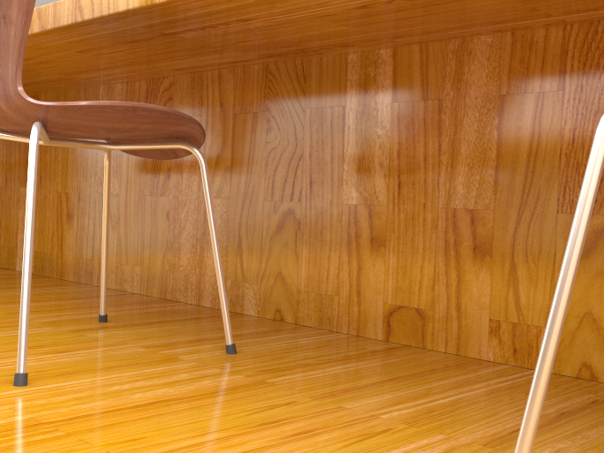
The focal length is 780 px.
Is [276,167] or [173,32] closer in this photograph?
[173,32]

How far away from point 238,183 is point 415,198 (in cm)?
51

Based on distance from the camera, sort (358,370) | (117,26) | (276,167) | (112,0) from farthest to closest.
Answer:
(276,167) > (117,26) > (112,0) > (358,370)

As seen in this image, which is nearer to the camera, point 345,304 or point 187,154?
point 187,154

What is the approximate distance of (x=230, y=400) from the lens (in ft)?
3.34

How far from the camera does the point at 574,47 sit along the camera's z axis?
47.5 inches

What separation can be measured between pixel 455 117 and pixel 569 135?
0.73 ft

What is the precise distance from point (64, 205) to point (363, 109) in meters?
1.18

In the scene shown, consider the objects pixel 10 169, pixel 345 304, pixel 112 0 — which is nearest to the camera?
pixel 112 0

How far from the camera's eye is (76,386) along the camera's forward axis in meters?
1.07

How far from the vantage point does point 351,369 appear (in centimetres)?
122

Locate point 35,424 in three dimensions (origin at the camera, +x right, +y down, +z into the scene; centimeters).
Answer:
(-29, 22, 90)

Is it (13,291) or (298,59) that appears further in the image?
(13,291)

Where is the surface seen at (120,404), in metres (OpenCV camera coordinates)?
(-0.22, 0.22, 0.99)

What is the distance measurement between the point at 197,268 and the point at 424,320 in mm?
680

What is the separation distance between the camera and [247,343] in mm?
1426

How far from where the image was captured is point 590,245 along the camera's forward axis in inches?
46.8

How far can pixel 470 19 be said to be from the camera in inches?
48.0

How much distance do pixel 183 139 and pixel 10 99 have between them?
0.28 meters

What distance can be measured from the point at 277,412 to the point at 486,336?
497 mm

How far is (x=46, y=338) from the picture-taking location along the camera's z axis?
1.41 metres

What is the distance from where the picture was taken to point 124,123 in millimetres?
1211

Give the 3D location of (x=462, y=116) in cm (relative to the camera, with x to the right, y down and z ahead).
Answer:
(28, -19, 136)
